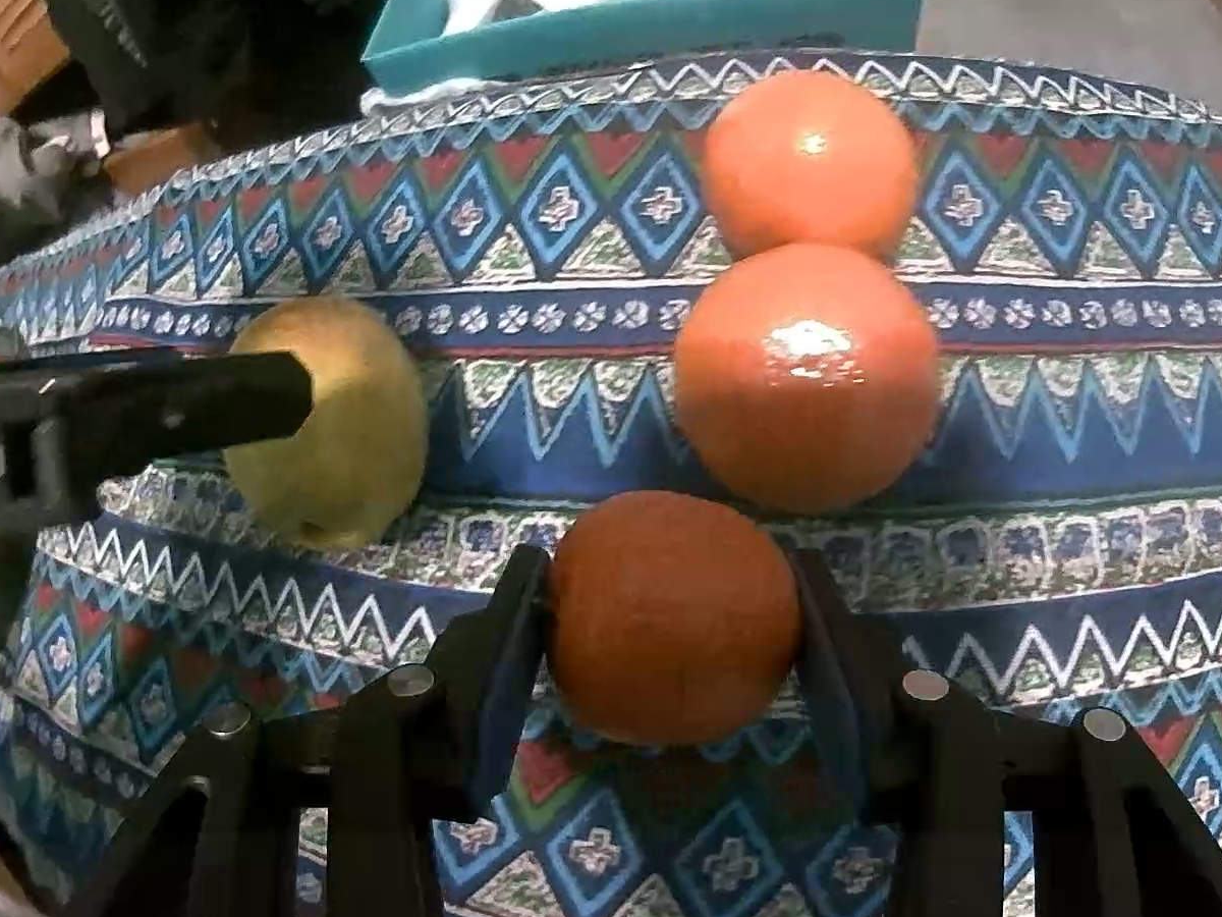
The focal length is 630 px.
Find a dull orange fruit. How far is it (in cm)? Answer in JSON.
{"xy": [676, 633], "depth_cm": 8.9}
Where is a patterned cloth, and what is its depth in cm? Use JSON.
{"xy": [1157, 509], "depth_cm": 14.8}
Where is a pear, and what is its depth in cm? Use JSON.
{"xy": [331, 486], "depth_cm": 14.5}
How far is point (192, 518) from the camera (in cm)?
19.6
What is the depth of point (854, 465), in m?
0.14
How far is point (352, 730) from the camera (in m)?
0.07
